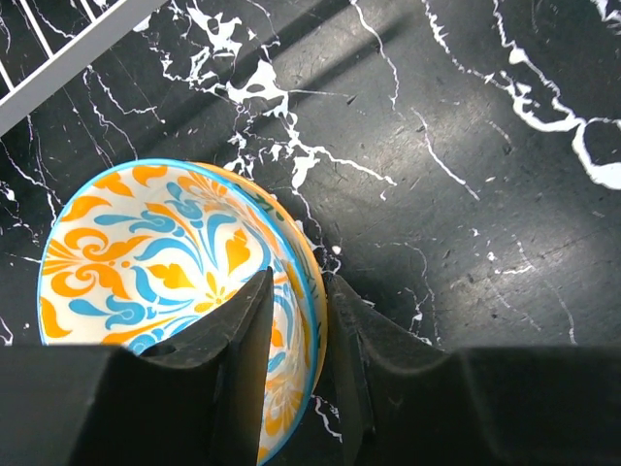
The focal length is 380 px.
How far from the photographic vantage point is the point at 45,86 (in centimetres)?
16.7

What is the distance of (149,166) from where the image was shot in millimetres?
149

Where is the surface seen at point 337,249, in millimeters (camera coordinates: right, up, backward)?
(17, -7, -192)

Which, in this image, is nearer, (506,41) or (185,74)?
(506,41)

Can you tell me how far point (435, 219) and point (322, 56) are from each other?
9.9cm

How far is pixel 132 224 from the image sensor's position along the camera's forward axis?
17.4 cm

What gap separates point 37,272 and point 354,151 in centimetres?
20.3

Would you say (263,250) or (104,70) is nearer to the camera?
(263,250)

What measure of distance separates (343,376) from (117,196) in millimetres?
125

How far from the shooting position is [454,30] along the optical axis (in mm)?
178

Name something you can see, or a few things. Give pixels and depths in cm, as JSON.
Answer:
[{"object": "bowl", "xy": [146, 257], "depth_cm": 18.6}]

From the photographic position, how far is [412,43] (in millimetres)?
182

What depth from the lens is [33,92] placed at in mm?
166

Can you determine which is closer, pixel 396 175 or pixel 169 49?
pixel 396 175

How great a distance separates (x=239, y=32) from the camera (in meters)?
0.20

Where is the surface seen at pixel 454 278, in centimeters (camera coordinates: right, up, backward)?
(7.2, -2.0, -18.0)

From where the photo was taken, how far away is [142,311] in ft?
0.60

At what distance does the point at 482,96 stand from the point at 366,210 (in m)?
0.07
